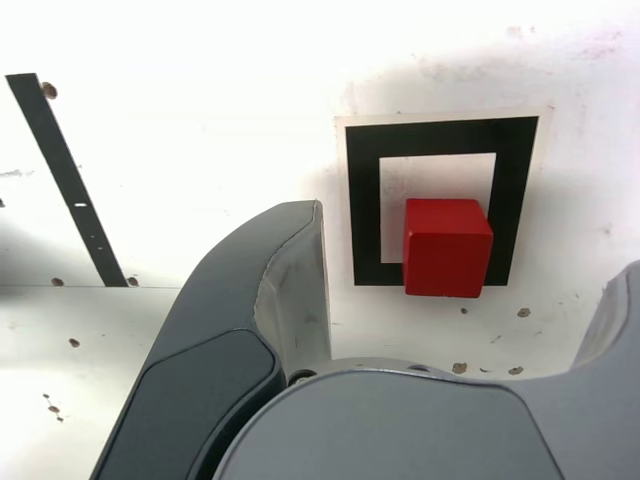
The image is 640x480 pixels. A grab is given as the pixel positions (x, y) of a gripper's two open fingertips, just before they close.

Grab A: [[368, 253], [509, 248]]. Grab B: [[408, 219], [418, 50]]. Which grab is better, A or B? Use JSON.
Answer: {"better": "A", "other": "finger_hits_object"}

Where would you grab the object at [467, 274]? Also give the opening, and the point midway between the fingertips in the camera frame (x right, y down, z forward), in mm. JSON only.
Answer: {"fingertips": [[384, 237], [494, 237]], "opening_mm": 61, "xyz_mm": [69, -2, 222]}

